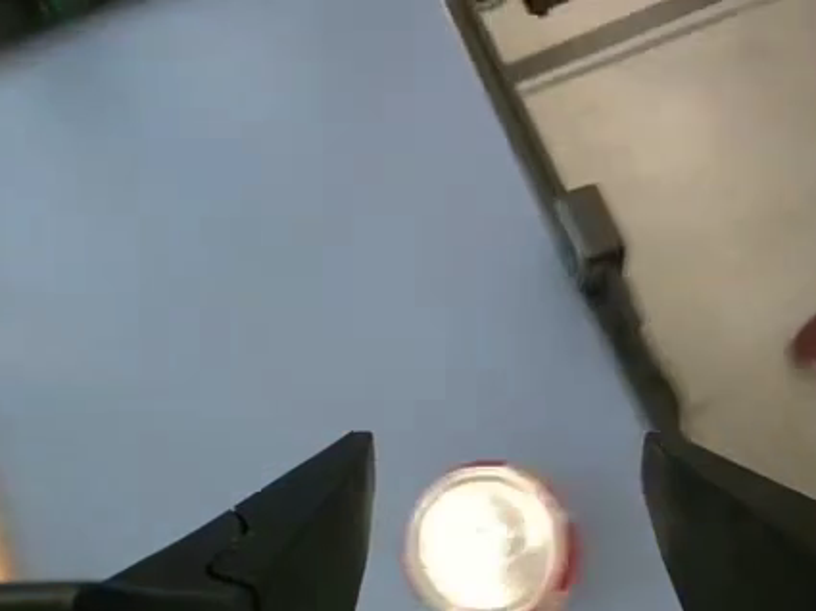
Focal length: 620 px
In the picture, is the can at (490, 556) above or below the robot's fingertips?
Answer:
Below.
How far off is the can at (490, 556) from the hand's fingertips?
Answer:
About 124 mm.
